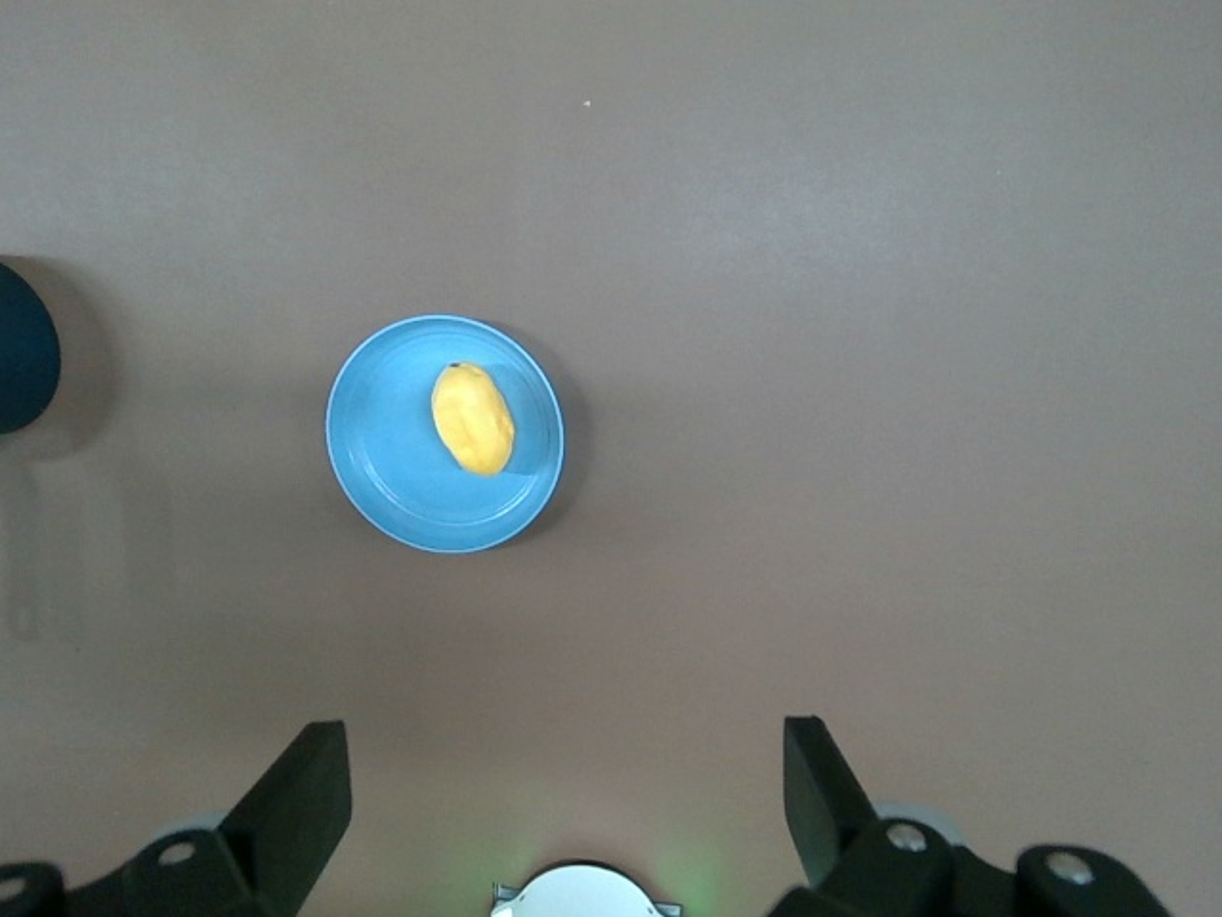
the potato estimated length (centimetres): 9
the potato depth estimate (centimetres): 55
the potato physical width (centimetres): 6
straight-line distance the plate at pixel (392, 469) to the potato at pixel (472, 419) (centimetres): 12
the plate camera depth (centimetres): 63
